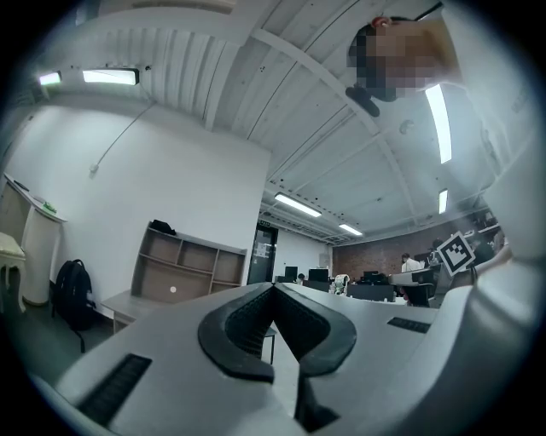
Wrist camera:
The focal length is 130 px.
Q: How far does point (315,238) lie from the point of view of this shot? I need it in feet.
A: 16.7
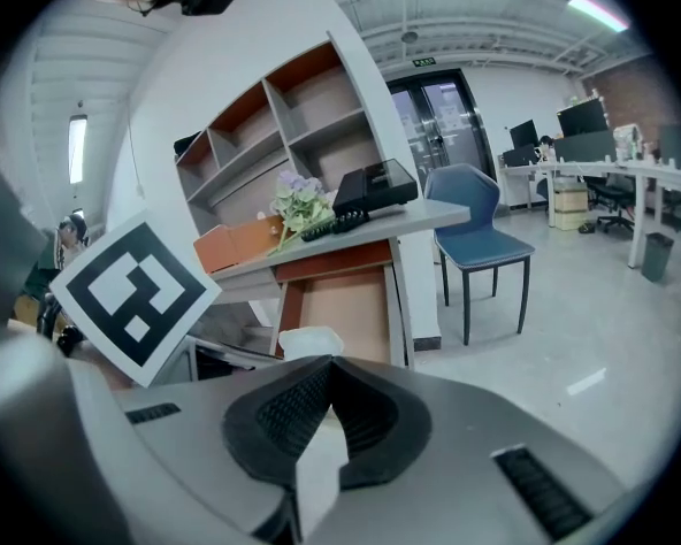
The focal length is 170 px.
Q: How far does point (449,247) lie from the point of view of this shot? I need it in feet.
A: 2.6
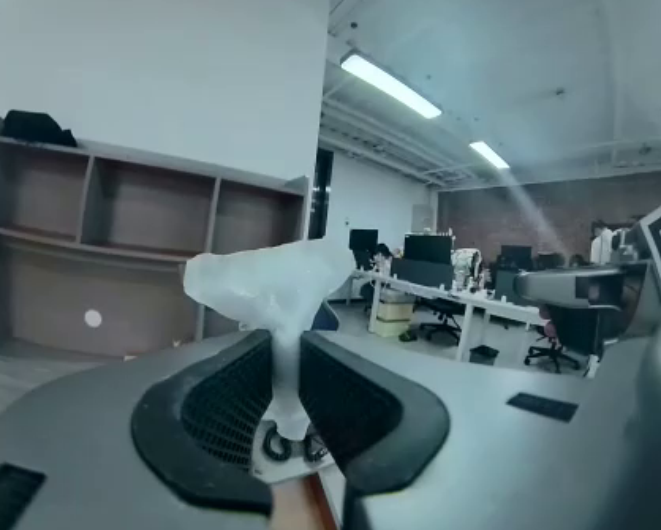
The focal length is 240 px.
Q: How far does point (434,157) lie from the point of view of this shot? I need it in feet.
A: 12.4
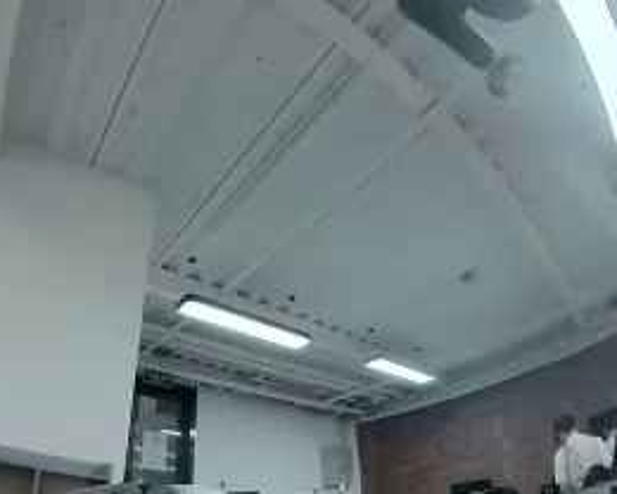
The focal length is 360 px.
Q: How far does point (32,53) lie from the point of view of this shot? I need it in feet.
A: 4.0
